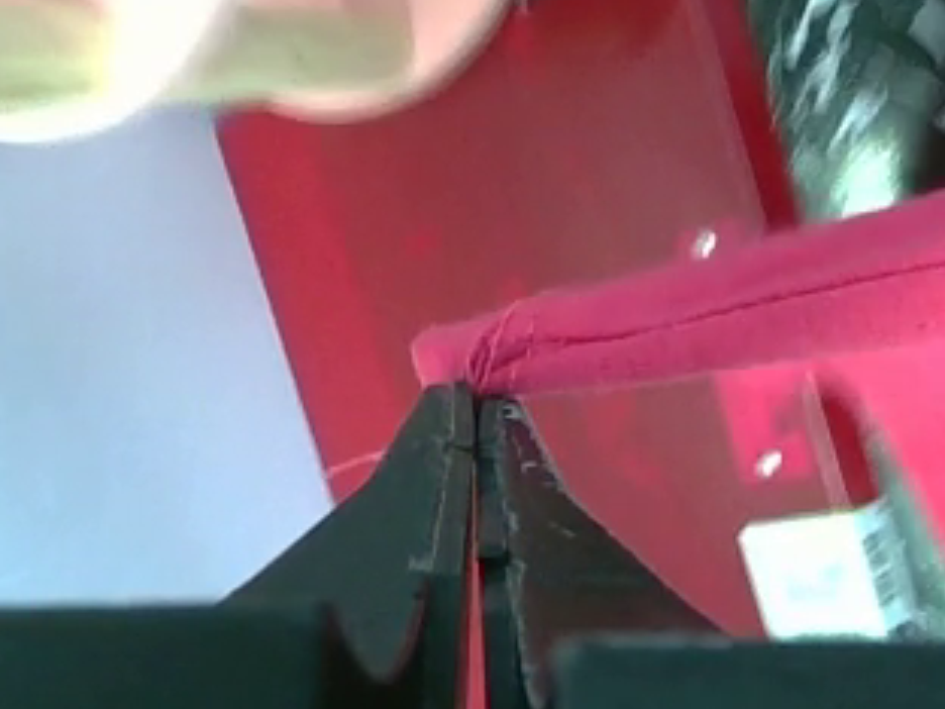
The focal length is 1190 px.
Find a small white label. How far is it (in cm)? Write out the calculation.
Location: (831, 568)
Edges: (756, 590), (906, 566)
Size in pixels = √((906 − 756)² + (590 − 566)²) = 152 px
Actual size ≈ 5.7 cm
Depth = focal length × actual size ÷ size in pixels = 1190 × 5.7 ÷ 152 = 44.6 cm
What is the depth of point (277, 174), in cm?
53.8
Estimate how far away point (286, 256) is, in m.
0.55
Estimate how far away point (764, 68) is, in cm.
44.0
